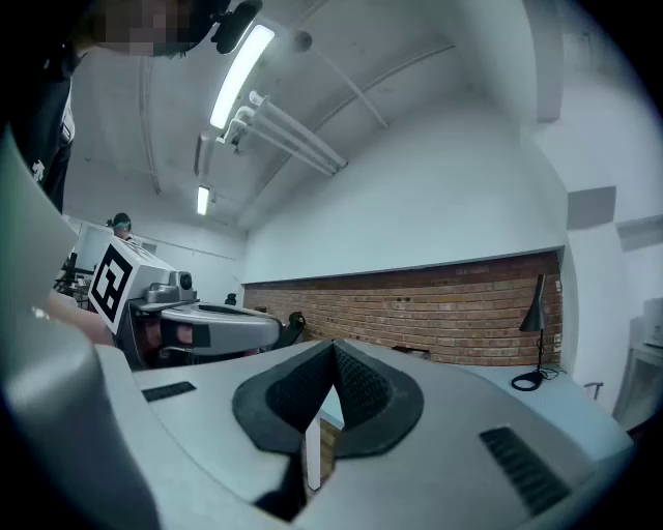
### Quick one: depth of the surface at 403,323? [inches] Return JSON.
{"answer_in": 42.7}

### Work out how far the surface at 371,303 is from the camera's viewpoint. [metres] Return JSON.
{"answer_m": 1.315}

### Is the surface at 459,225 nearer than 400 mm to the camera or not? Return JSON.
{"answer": false}

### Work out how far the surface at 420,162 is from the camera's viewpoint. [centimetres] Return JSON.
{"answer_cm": 107.1}

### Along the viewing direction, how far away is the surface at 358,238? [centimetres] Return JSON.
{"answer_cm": 138.5}

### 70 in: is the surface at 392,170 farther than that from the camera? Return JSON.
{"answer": false}

